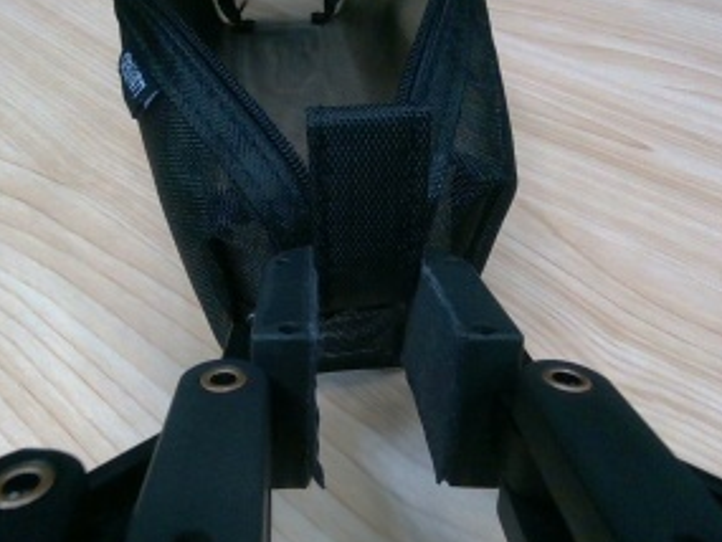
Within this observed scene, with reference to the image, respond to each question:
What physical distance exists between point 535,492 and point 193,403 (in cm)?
4.5

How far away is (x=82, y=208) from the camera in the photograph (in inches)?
7.20

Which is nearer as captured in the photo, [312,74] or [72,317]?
[72,317]

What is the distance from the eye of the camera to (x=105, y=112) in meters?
0.219

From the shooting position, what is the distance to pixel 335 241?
90 millimetres

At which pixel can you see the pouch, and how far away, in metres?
[203, 183], 0.094 metres

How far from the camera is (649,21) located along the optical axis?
0.933 feet

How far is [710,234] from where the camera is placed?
191mm

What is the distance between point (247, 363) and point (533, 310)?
0.114 meters

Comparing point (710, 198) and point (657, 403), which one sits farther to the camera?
point (710, 198)

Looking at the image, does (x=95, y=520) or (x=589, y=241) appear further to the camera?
(x=589, y=241)

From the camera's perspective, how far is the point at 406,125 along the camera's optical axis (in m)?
0.082

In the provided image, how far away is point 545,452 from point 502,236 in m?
0.126

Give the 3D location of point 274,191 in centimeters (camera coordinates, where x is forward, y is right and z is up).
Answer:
(9.2, -1.5, 1.3)

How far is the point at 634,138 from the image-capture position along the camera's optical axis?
0.731 feet

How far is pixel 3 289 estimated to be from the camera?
0.159 metres

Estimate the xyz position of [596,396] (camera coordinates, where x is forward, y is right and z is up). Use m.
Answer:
(0.071, 0.029, -0.015)

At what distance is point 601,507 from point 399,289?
0.049m
